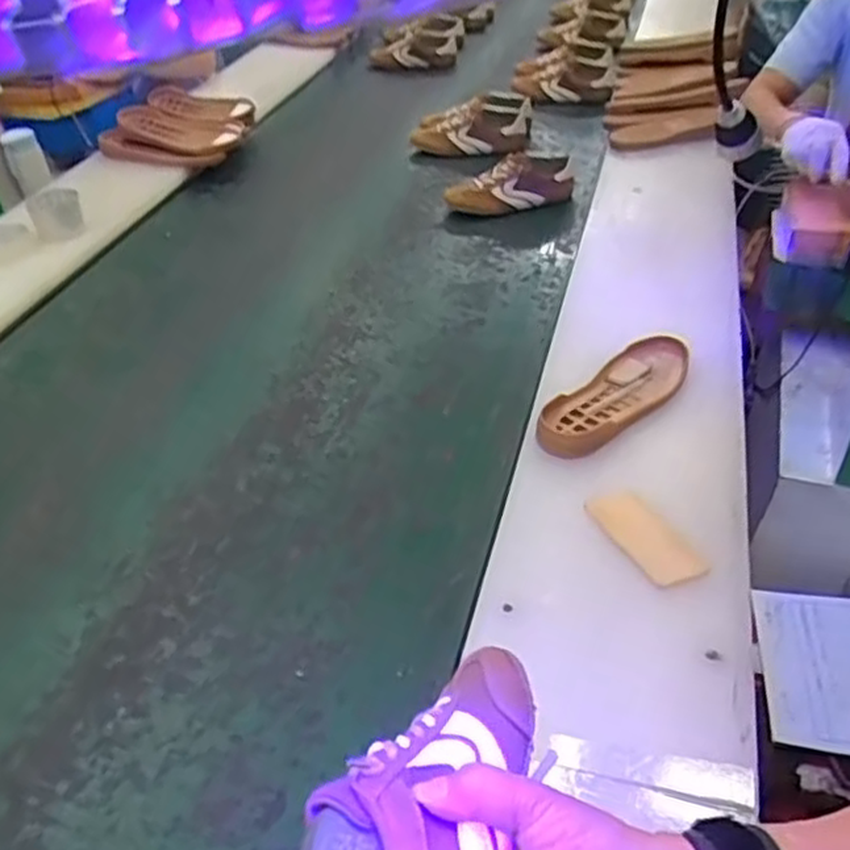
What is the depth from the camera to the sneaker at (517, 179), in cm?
147.1
